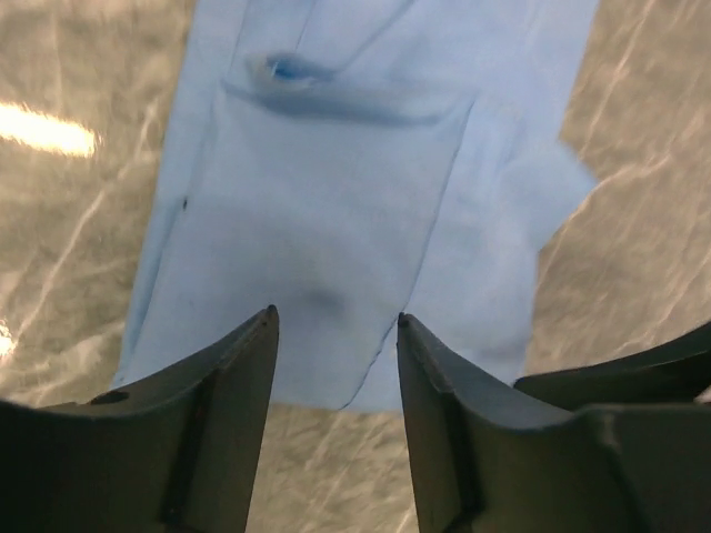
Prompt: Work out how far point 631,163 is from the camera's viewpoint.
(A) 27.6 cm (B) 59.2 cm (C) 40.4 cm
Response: (C)

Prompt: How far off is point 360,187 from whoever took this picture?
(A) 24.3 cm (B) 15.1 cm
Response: (A)

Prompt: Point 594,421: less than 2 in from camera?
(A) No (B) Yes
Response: (B)

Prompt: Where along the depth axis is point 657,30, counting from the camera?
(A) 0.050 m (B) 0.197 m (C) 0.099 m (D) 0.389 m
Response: (D)

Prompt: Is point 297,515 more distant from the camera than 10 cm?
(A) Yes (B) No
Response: (A)

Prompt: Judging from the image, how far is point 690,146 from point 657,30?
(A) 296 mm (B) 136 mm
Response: (B)

